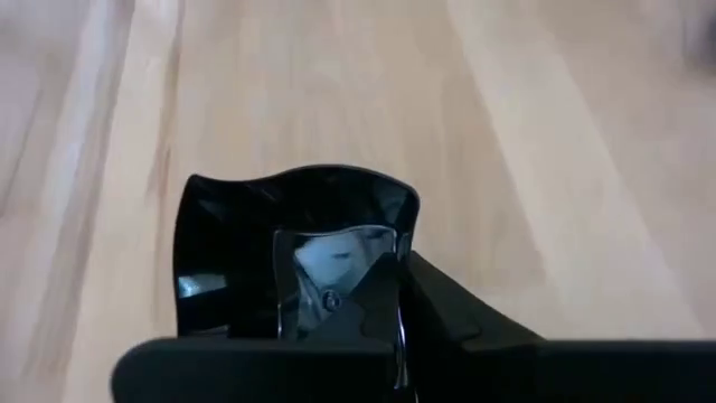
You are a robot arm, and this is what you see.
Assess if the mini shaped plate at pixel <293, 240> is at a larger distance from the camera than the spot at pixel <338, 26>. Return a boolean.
False
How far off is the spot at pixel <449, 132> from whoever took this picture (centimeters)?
Approx. 19.4 cm
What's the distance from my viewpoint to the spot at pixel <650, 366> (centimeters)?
Approx. 3.4 cm
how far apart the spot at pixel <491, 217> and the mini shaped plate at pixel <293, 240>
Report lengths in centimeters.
Approx. 9.9 cm
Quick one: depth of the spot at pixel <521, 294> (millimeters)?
Approx. 155 mm
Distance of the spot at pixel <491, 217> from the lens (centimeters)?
Approx. 17.1 cm
